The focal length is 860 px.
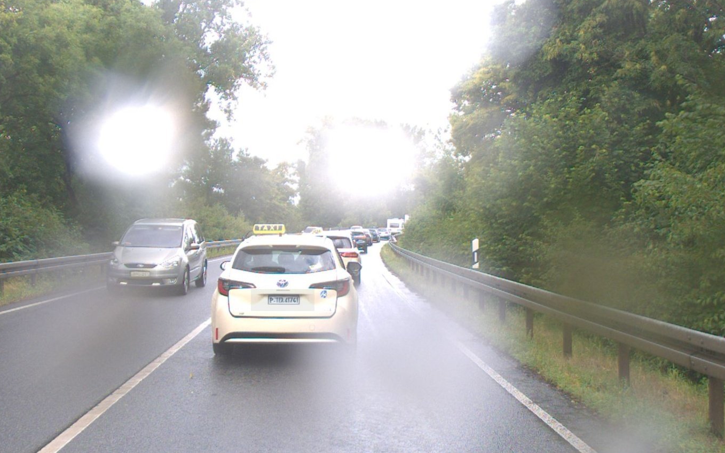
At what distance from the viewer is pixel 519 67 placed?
71.2 feet

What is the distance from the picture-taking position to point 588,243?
48.7 ft

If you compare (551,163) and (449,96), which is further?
(449,96)

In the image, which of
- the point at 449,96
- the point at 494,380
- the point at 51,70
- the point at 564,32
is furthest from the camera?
the point at 51,70

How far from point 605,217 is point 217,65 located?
193ft

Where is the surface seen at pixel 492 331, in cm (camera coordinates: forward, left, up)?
(1260, -188, -146)

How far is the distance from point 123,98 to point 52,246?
9.48 m

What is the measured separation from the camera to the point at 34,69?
25326 millimetres

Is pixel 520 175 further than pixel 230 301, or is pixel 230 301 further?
pixel 520 175

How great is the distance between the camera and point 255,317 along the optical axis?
30.8ft

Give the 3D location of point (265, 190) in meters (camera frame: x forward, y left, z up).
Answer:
(79.50, 9.03, 3.16)

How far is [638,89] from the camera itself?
1945 centimetres

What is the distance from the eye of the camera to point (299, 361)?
9.86 metres

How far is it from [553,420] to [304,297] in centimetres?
327

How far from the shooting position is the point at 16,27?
24.0 meters

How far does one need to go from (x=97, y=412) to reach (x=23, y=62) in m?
19.5

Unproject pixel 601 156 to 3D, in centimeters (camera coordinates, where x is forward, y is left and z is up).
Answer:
(1739, -475, 134)

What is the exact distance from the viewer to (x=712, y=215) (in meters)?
10.3

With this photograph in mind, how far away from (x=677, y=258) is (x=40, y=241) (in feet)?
67.3

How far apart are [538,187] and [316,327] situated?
1018cm

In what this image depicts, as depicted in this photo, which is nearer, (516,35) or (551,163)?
(551,163)

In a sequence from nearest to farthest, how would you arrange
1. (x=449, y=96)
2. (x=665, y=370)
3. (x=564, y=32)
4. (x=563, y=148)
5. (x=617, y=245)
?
(x=665, y=370) < (x=617, y=245) < (x=563, y=148) < (x=564, y=32) < (x=449, y=96)

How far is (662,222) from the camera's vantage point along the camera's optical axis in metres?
12.9
